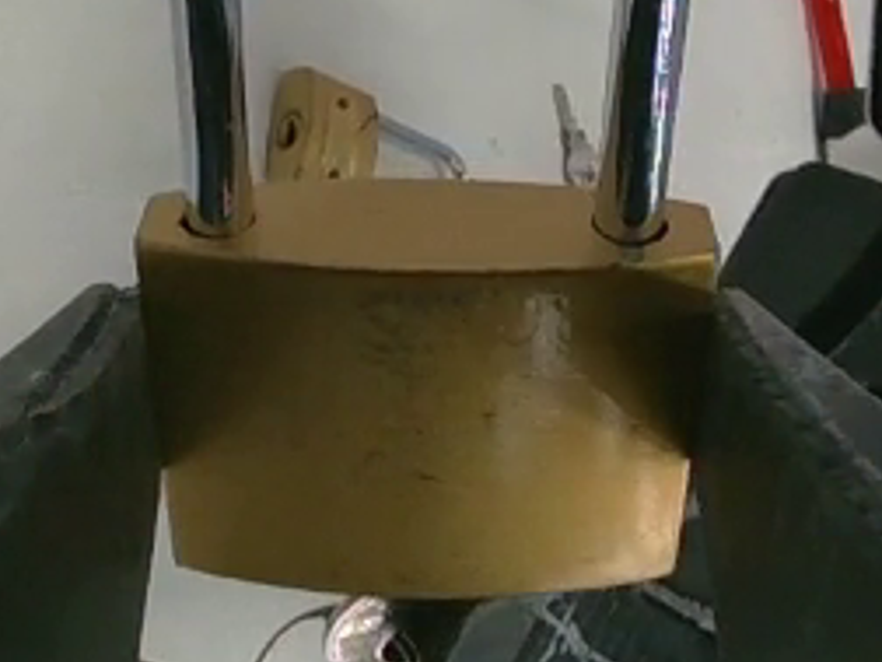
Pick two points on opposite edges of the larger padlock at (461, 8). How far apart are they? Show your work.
True span ≈ 4.5 cm
Opposite edges: (176, 8), (684, 8)
Span in the image = 684 - 176 = 508 px
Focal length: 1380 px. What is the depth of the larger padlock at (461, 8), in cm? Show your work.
Distance from the camera = focal length * true span / span in the image = 1380 * 4.5 / 508 = 12.2 cm
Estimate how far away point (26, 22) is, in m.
0.273
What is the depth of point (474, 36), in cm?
39.8
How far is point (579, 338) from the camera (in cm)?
13.4
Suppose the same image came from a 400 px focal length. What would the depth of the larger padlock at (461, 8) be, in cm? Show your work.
Distance from the camera = focal length * true span / span in the image = 400 * 4.5 / 508 = 3.5 cm
